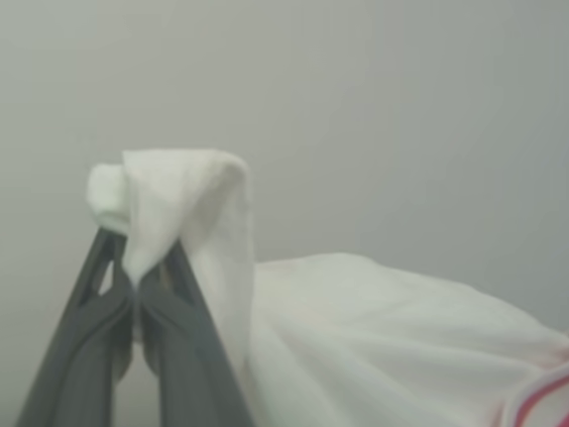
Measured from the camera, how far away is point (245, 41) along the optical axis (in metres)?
0.432

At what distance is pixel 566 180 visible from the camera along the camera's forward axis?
0.595 metres

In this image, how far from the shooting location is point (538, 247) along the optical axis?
616 mm

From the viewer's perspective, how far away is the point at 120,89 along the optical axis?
400mm

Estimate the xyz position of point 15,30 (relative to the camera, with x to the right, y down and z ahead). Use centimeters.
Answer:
(-21.3, -14.8, 35.6)

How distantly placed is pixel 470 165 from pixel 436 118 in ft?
0.213

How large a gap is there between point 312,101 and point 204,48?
0.112 m

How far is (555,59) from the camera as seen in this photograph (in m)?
0.538

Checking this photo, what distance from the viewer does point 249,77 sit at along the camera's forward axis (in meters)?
0.442

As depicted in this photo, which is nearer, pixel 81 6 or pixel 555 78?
pixel 81 6

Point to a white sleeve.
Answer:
[182, 187]

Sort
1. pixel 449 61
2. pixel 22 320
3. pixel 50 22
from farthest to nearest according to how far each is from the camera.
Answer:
1. pixel 449 61
2. pixel 22 320
3. pixel 50 22

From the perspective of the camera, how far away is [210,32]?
418mm

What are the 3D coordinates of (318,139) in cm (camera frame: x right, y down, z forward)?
(3.0, -7.0, 48.5)

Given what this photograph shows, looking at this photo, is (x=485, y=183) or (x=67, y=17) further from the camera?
(x=485, y=183)

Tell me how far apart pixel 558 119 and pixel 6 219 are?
54.6cm

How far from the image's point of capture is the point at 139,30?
394 millimetres

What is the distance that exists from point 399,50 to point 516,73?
124mm
